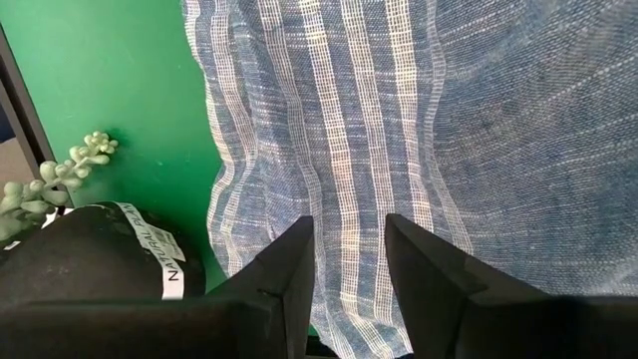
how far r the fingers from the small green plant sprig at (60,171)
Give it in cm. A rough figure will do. 16 centimetres.
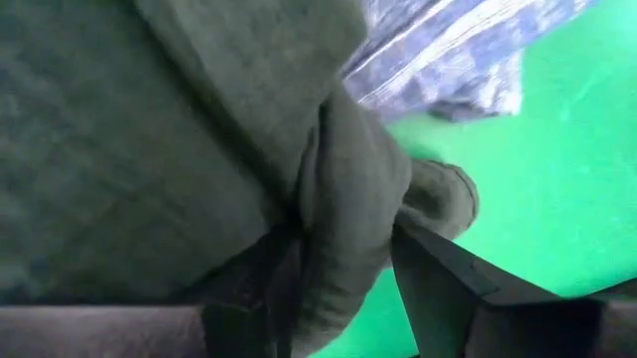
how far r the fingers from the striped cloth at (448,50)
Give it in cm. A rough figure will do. 7 centimetres.
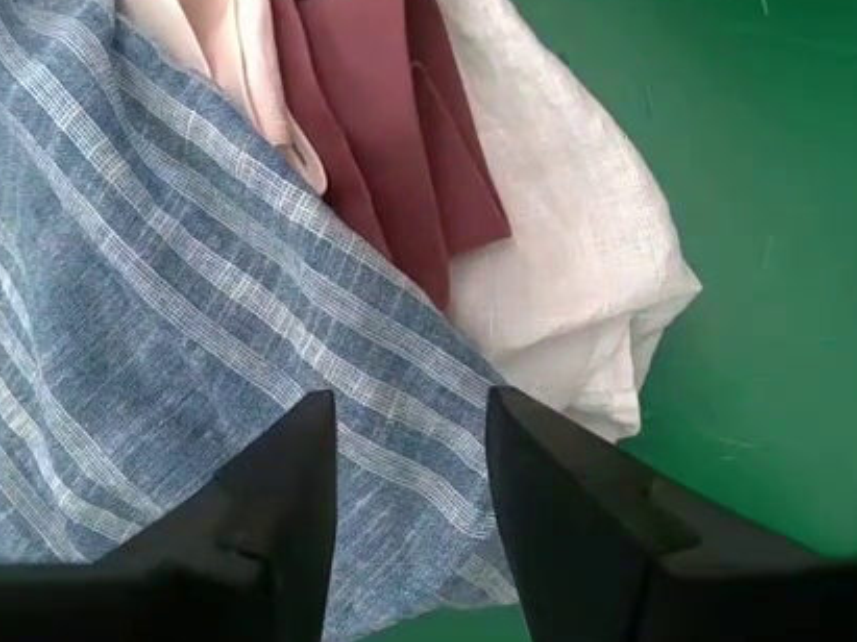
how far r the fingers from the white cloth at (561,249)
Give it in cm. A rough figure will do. 12 centimetres.
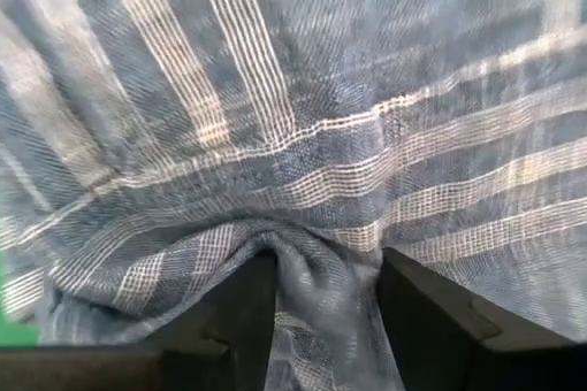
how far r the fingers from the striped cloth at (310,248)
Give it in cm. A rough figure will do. 1 centimetre.
